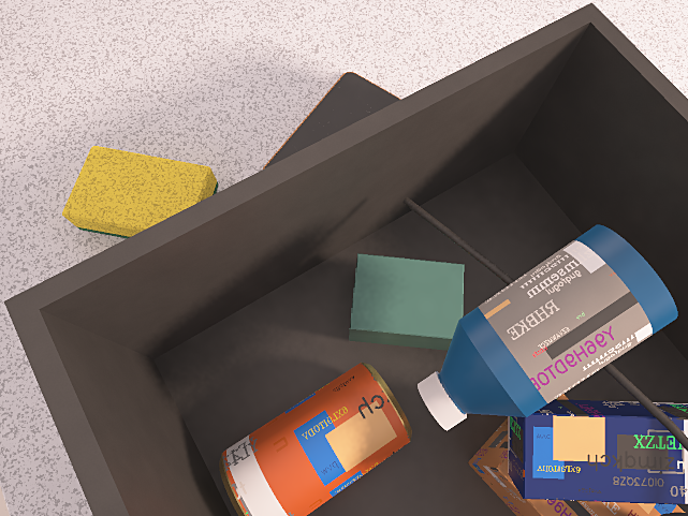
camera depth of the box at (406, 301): 15.3 in.
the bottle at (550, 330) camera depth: 9.8 in.
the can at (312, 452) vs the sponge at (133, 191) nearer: The can.
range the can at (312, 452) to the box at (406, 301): 4.9 in.
